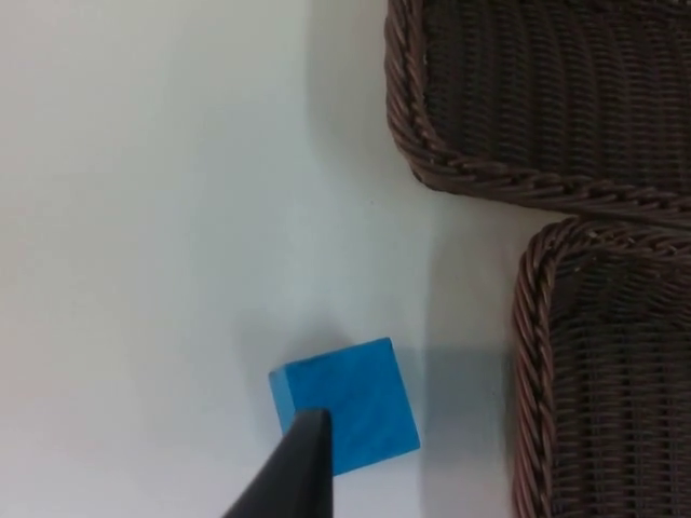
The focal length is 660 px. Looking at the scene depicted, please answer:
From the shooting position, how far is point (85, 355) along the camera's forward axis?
0.301 meters

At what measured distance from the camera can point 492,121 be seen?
0.372m

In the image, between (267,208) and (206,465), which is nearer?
(206,465)

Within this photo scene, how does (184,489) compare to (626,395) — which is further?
(626,395)

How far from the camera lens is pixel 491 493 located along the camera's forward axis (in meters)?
0.336

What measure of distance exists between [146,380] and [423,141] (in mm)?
166

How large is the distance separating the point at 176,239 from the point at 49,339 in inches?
2.86

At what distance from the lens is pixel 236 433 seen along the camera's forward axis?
31.0 cm

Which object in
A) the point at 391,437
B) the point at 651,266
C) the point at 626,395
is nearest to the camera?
the point at 391,437

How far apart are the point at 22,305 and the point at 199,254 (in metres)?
0.081

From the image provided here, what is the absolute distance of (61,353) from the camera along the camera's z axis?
11.75 inches

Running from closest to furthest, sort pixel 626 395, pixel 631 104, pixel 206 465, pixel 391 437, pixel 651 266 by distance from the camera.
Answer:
pixel 391 437
pixel 206 465
pixel 651 266
pixel 626 395
pixel 631 104

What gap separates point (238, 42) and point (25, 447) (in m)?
0.226

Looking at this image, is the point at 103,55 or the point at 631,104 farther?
the point at 631,104

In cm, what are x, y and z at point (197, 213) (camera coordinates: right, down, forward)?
(-7.6, -2.9, 33.0)

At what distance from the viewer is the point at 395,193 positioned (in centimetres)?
36.3

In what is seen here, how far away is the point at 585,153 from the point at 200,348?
0.242 meters

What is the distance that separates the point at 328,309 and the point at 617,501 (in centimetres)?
25.8

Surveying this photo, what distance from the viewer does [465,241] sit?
1.206 ft

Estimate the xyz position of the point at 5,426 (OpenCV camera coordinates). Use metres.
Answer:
(-0.147, 0.067, 0.286)

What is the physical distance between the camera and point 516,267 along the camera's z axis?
372mm

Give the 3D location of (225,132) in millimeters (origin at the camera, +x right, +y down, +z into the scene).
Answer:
(-65, -72, 345)

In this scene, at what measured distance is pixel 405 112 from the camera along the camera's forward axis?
0.964 ft
